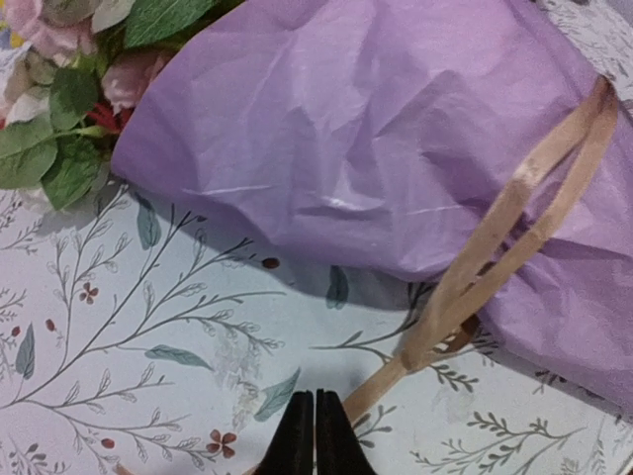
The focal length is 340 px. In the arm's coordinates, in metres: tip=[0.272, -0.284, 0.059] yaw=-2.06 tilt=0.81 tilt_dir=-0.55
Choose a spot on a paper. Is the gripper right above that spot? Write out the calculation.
Paper: pixel (352, 133)
Going straight down, the gripper lands at: (308, 387)
Gap right in the picture ~ 0.011 m
Gap up in the picture ~ 0.083 m
Picture right, in the arm's axes = (cos(yaw), sin(yaw)) = (cos(-2.06), sin(-2.06)) = (-0.470, -0.883)
Picture up, in the arm's axes = (-sin(yaw), cos(yaw)) = (0.883, -0.470)
Move = gap right * picture right + gap up * picture up = 0.011 * (-0.470, -0.883) + 0.083 * (0.883, -0.470) = (0.068, -0.049) m
Target = tip + move = (0.272, -0.284) + (0.068, -0.049) = (0.340, -0.333) m
Length of the move = sqrt(0.068**2 + (-0.049)**2) = 0.084 m
Lined up (within 0.02 m)? 0.084 >= 0.02, so no
